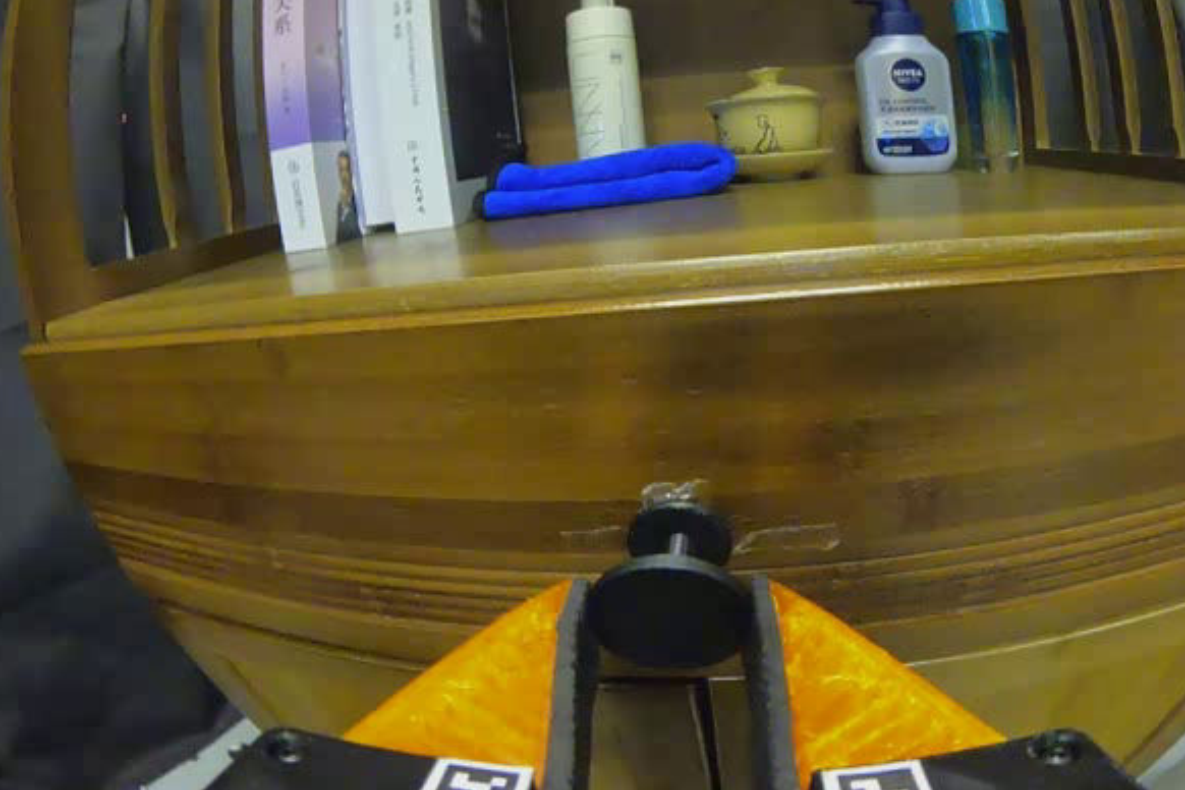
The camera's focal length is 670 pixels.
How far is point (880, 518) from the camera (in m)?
0.162
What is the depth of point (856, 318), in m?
0.147
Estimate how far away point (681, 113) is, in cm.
46.9
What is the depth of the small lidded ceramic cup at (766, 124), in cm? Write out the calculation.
Real size ≈ 6.7 cm
Edge pixels: (714, 128), (822, 120)
Size in the image = √((822 − 714)² + (128 − 120)²) = 108 px
Distance from the camera = focal length × real size / size in the image = 670 × 6.7 / 108 = 41.6 cm
